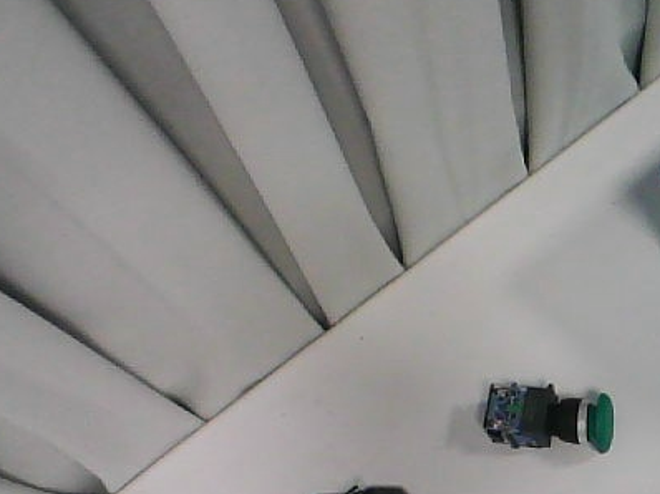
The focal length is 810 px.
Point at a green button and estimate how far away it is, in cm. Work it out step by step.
Pixel: (599, 413)
Endpoints: (600, 395), (600, 451)
Apparent span = 451 - 395 = 56 px
True span ≈ 3.5 cm
Distance from the camera = focal length · true span / apparent span = 810 · 3.5 / 56 = 50.6 cm
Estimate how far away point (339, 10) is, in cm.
40.5
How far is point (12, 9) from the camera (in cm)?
31.0
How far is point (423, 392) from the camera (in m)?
0.587
